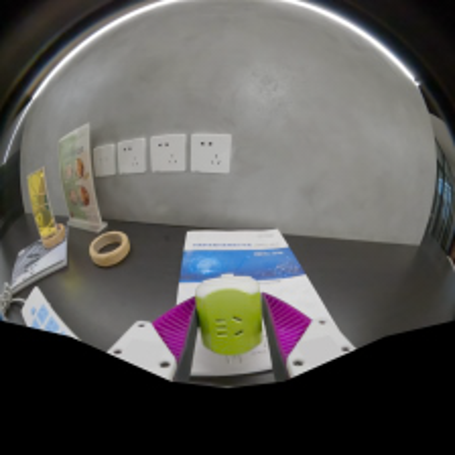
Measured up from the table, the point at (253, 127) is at 0.25 m.
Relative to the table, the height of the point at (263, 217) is 0.04 m.
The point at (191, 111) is 0.29 m above the table.
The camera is 0.23 m above the table.
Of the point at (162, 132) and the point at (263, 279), the point at (162, 132) is higher.
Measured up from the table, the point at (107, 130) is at 0.27 m.
